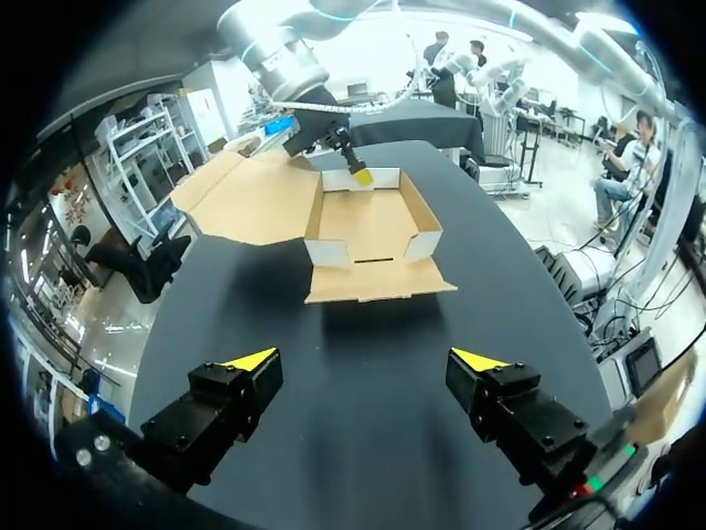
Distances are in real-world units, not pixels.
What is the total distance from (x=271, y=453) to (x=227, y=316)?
21.4 cm

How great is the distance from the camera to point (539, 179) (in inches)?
71.95

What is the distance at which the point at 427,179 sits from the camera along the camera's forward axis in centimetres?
48.2

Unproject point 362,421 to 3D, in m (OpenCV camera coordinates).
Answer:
(-0.001, 0.142, 0.190)

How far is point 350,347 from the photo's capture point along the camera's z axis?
0.248 m

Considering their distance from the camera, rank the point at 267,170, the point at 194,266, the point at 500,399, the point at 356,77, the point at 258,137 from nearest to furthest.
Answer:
1. the point at 500,399
2. the point at 267,170
3. the point at 194,266
4. the point at 258,137
5. the point at 356,77

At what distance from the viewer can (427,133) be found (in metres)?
1.059

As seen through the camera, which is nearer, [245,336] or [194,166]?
[245,336]

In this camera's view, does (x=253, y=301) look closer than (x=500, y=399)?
No

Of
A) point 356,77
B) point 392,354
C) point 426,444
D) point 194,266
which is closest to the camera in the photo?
point 426,444

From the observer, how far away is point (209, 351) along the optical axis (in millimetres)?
268

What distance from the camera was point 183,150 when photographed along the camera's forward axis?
2.129 meters

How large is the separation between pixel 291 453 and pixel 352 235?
27.5 centimetres

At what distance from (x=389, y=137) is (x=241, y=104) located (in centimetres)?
426.2

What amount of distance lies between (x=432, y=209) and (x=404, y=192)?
0.209 ft

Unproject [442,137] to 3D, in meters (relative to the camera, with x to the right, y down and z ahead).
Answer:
(0.441, -0.751, 1.073)

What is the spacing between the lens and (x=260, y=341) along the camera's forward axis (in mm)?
269

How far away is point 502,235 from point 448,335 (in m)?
0.202

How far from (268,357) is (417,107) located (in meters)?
1.732

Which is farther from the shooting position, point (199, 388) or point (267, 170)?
point (267, 170)

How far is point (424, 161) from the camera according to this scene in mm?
556

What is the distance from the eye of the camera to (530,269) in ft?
0.879

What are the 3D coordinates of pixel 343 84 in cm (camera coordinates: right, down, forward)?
(-36.1, -347.6, 322.1)
